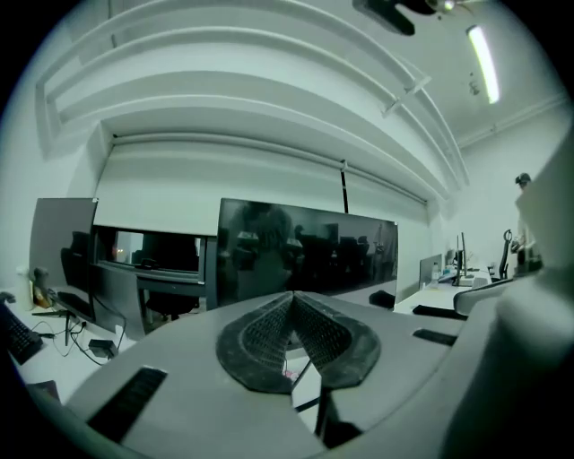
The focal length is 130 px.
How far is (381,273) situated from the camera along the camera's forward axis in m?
0.399

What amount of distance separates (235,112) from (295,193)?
1.875 feet

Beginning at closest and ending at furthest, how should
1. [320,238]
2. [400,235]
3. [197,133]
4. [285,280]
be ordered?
[285,280]
[320,238]
[197,133]
[400,235]

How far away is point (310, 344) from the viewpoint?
0.274 ft

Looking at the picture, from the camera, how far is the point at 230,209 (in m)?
0.262

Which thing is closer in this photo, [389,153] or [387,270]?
[387,270]

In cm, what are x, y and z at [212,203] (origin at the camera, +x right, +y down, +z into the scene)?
(-40.5, -13.1, 64.3)

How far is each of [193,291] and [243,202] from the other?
66.2 cm

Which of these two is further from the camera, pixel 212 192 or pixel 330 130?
pixel 330 130

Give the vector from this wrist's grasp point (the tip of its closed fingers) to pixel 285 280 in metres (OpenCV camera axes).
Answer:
(-0.017, 0.061, 0.176)

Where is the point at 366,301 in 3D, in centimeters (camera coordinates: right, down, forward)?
(24.5, 23.6, 36.7)

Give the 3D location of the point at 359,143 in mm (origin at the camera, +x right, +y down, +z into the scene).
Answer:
(488, -594, 799)

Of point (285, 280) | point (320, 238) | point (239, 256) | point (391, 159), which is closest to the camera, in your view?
point (239, 256)

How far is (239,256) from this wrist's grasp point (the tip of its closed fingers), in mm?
184

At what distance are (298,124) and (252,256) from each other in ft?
2.503

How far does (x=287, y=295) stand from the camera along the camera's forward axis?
4.13 inches

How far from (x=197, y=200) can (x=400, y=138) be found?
1.640 m

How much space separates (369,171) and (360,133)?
1.133 ft

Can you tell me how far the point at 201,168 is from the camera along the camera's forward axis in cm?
64.2

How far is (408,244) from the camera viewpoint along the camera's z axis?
1.183 meters

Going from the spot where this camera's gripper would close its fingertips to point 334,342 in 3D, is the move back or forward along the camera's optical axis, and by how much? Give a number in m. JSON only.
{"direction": "back", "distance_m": 0.046}

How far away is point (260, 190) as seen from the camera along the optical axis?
0.740m

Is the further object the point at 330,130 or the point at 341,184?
the point at 341,184

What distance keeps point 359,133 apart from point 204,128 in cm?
106.2

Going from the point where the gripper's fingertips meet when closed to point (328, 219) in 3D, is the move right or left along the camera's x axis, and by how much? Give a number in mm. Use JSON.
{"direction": "right", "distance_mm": 93}

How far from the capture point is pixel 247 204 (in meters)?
0.275

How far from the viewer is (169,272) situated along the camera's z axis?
56.8cm
